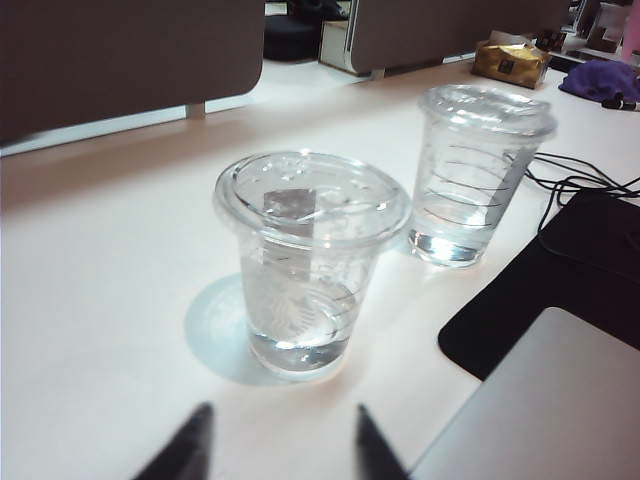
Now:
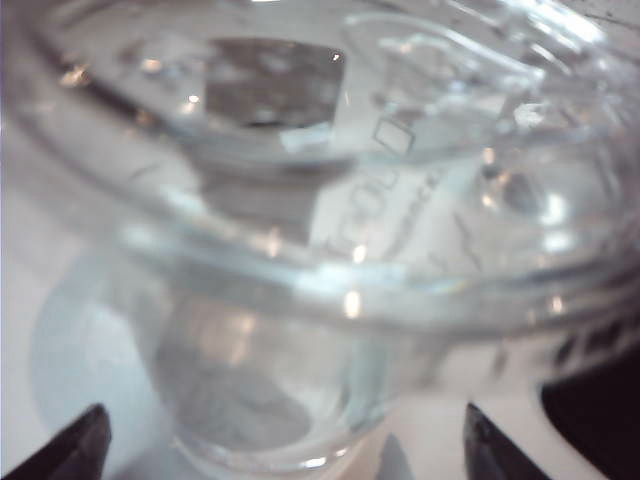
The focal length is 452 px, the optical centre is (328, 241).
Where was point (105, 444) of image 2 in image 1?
on the gripper
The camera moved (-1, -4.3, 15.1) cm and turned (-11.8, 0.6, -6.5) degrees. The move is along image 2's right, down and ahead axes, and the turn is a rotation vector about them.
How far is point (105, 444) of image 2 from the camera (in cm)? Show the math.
In image 1: it moves with the camera, so can't triangulate
Depth by eye ~ 8.8 cm
